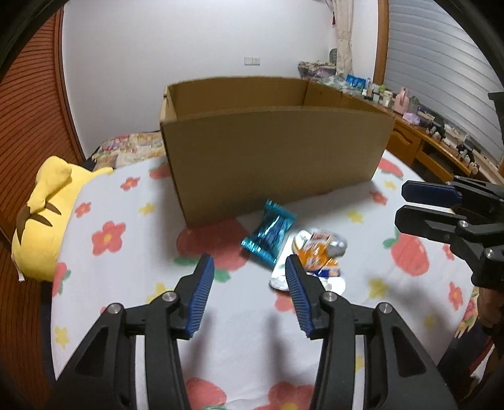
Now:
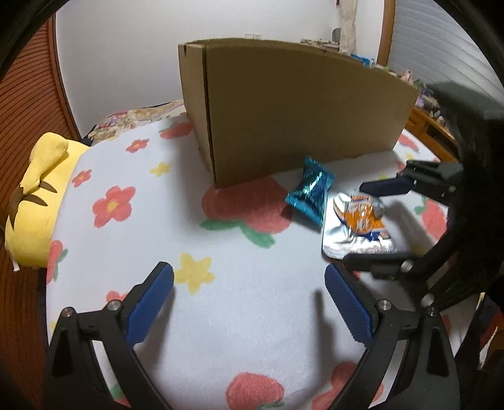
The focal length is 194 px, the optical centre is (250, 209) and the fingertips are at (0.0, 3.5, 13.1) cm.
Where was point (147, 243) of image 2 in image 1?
[132, 272]
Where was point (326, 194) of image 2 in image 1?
[283, 235]
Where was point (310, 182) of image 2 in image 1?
[266, 226]
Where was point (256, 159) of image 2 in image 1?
[219, 206]
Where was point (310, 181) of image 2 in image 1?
[267, 225]
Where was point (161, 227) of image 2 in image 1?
[144, 260]
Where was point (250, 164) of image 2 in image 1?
[215, 210]
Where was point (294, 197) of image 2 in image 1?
[250, 241]
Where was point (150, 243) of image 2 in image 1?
[134, 273]
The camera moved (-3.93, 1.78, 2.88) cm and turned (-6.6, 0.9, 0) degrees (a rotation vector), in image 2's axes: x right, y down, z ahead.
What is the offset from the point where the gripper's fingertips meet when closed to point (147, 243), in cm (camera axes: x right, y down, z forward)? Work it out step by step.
Same point in image 1: (132, 272)
Lens distortion: too large to triangulate
Depth: about 13.8 cm
Right of the camera: about -8.3 cm
Down from the camera: about 2.7 cm
Offset = (right, down, depth) - fingertips = (-8.3, 2.7, 13.8) - (0.0, 3.5, 13.1) = (-8.3, -0.8, 0.7) cm
Between the fingers? no
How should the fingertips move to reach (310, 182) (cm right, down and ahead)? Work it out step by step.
Same point in image 1: (266, 226)
Lens distortion: small
With the camera's turn undone = (266, 226) rotated by (6.6, -0.9, 0) degrees = (263, 204)
Shift in x = 263 - 310 = -47 px
Pixels from centre = 263 - 250 = 13 px
Depth = (focal length * move right - pixels from centre * move ahead) / shift = (194 * (-3.93) - 13 * 2.88) / (-47) = (-762.42 - 37.44) / (-47) = -799.86 / (-47) = 17.0 cm
Right of the camera = (x - centre x) * depth / focal length = (310 - 250) * 17.0 / 194 = 5.3 cm
Down from the camera = (y - centre y) * depth / focal length = (182 - 209) * 17.0 / 194 = -2.4 cm
Offset = (right, down, depth) - fingertips = (5.3, -2.4, 17.0) - (0.0, 3.5, 13.1) = (5.3, -5.9, 3.9) cm
Between the fingers? no
